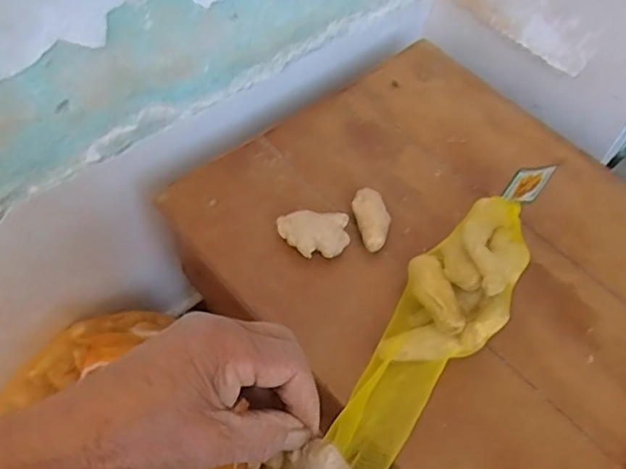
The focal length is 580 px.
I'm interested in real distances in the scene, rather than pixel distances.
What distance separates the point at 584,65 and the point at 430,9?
7.37 inches

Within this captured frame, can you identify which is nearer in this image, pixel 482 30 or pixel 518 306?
pixel 518 306

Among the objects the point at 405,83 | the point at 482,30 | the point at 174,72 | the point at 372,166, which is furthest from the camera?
the point at 482,30

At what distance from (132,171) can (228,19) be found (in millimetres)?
159

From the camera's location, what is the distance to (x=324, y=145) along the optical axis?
54.1 cm

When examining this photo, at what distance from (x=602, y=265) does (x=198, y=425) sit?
0.379 meters

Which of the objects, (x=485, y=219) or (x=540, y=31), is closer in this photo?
(x=485, y=219)

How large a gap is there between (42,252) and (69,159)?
0.101 m

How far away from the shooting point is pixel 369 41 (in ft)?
2.109

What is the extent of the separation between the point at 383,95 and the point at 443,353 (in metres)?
0.292

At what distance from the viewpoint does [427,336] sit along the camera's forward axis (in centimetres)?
40.8

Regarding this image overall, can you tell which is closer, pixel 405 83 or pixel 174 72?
pixel 174 72

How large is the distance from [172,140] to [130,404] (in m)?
0.336

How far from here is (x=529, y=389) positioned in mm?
416

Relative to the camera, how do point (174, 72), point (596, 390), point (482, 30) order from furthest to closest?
point (482, 30)
point (174, 72)
point (596, 390)

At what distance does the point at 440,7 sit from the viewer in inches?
26.24

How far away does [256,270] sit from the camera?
459 millimetres

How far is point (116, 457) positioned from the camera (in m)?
0.234

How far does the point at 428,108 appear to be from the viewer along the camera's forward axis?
22.63 inches

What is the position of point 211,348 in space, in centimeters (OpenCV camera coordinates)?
(-4.4, 4.9, 24.9)

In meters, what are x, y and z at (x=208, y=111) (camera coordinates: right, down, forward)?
(-0.097, -0.114, 0.537)

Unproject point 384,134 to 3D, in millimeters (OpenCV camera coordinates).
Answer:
(69, -96, 557)

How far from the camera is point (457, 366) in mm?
418
